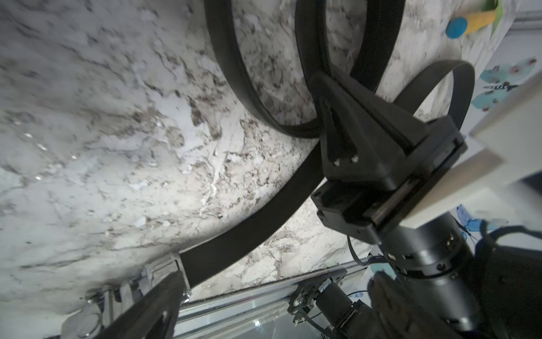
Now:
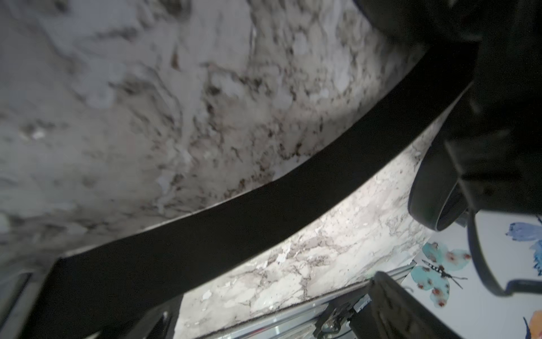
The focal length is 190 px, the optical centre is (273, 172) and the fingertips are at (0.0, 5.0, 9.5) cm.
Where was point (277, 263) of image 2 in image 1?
[258, 248]
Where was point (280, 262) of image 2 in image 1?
[260, 247]
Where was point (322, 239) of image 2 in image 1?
[287, 232]
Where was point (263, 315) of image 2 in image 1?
[250, 288]
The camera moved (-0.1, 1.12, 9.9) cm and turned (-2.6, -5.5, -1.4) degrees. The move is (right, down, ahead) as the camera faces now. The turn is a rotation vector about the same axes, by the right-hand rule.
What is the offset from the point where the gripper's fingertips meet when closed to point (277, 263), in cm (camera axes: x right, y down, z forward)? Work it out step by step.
In image 1: (258, 248)
Lens distortion: small, but non-square pixels can throw off triangulation
Depth by eye ~ 15.7 cm
Right of the camera ~ 0.3 cm
Down from the camera ~ 7.0 cm
From the fingertips = (right, down, depth) - fingertips = (0.3, 7.0, 15.7) - (0.0, 5.0, 9.5) = (0.3, 2.0, 6.2) cm
Is that point where the fingertips would close? no
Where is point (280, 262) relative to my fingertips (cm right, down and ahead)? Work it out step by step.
In image 1: (260, 247)
Lens distortion: small, but non-square pixels can throw off triangulation
Depth by eye ~ 15.8 cm
Right of the camera ~ 0.6 cm
Down from the camera ~ 7.0 cm
From the fingertips = (right, down, depth) - fingertips = (0.6, 7.0, 15.8) - (0.0, 5.0, 9.5) = (0.6, 2.0, 6.3) cm
Is that point where the fingertips would close? no
